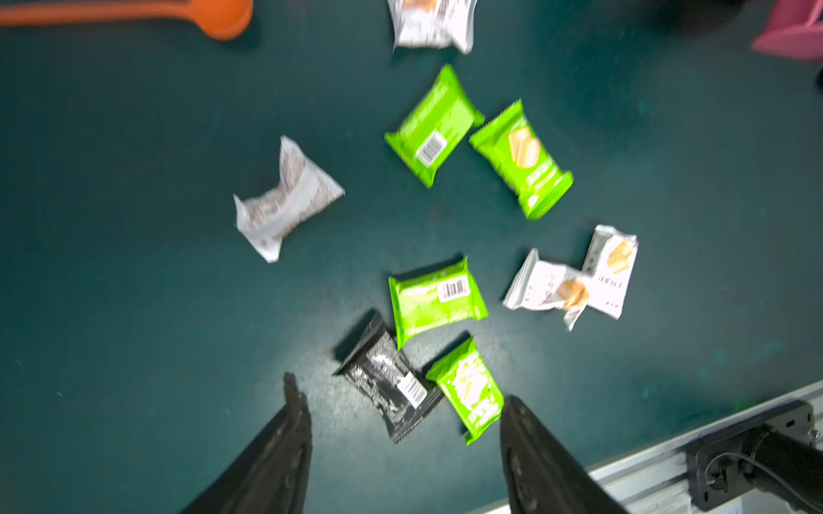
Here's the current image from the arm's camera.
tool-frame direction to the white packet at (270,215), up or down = up
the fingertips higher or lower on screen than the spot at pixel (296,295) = lower
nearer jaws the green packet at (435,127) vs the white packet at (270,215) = the white packet
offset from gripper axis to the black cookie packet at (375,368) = 2.4 centimetres left, 8.9 centimetres down
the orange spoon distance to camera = 19.9 centimetres
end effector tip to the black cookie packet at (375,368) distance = 13.3 centimetres
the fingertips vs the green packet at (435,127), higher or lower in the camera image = lower
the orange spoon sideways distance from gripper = 12.8 centimetres left
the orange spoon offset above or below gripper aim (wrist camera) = 13.1 centimetres up
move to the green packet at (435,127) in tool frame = 2.3 centimetres right, 6.4 centimetres up, 18.7 centimetres forward
